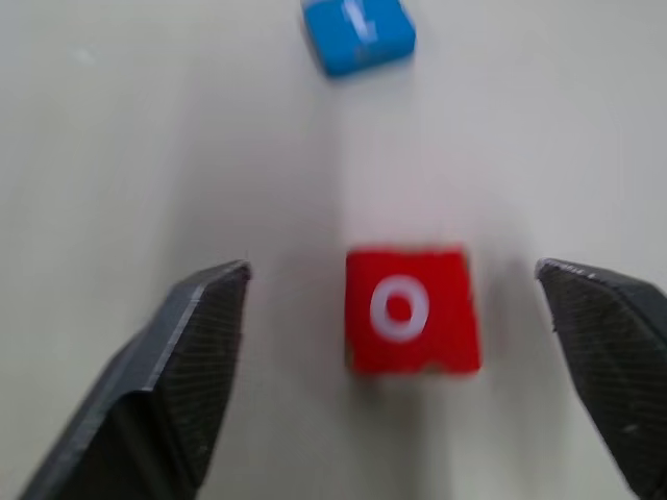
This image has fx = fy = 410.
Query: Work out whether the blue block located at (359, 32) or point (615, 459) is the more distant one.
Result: That's the blue block located at (359, 32).
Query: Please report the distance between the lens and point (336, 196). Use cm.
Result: 12.4 centimetres.
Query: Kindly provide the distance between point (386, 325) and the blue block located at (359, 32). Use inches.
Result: Somewhere around 3.9 inches.
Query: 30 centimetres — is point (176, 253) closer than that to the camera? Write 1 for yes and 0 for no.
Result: 1
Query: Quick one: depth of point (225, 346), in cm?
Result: The camera is 8.3 centimetres from point (225, 346).
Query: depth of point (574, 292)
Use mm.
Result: Somewhere near 85 millimetres.
